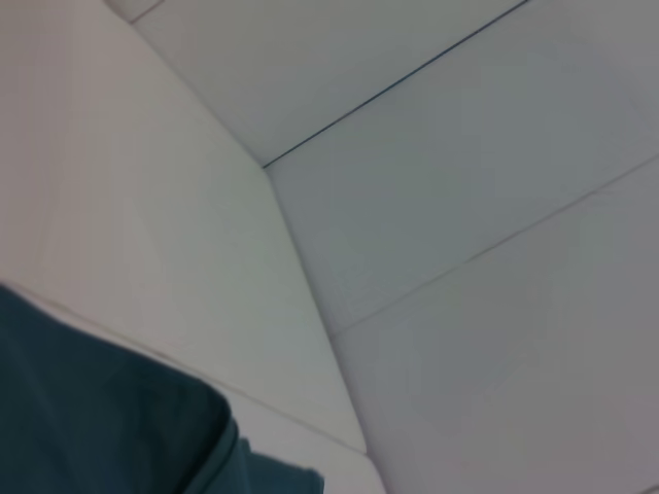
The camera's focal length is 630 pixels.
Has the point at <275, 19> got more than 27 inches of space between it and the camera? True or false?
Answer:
true
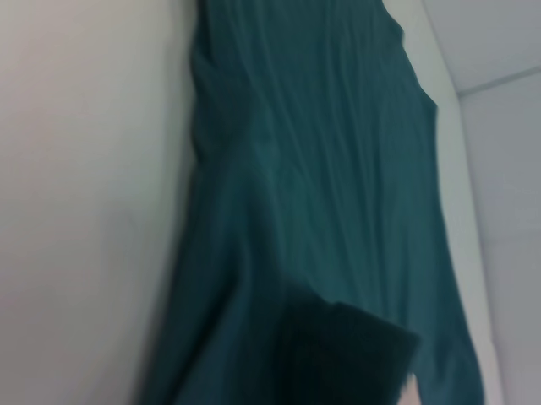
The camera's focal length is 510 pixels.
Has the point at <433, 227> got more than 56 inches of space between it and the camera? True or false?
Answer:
false
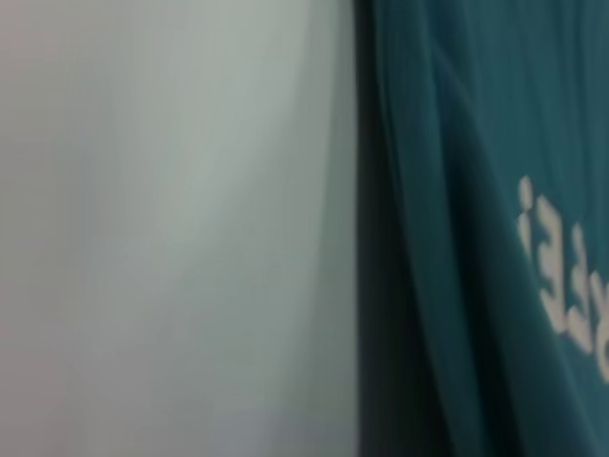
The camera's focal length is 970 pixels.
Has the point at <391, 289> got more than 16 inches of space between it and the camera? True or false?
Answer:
false
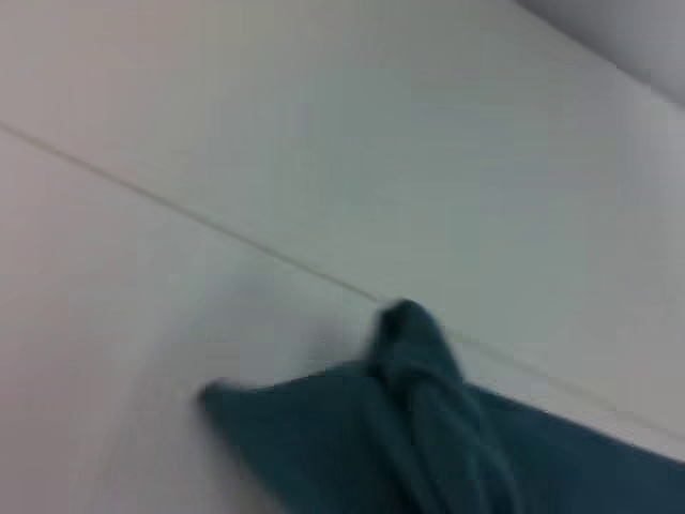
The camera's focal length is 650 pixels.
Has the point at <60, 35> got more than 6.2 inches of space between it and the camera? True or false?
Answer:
true
